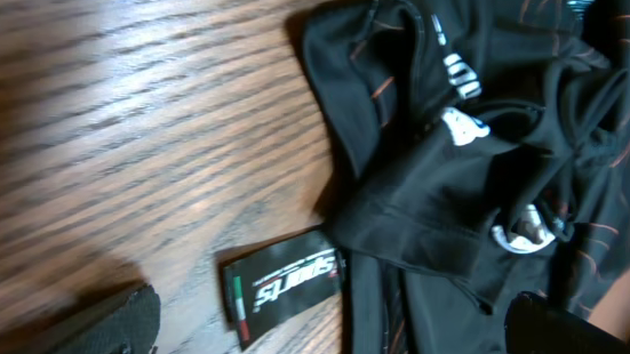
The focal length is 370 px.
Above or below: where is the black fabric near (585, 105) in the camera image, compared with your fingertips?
above
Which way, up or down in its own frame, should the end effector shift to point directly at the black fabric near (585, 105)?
up
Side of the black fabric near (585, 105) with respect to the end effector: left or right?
right
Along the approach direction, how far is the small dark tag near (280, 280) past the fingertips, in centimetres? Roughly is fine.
~2 cm
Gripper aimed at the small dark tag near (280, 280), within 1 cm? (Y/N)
N
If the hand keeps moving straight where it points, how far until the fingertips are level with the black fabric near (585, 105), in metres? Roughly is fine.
~0.07 m
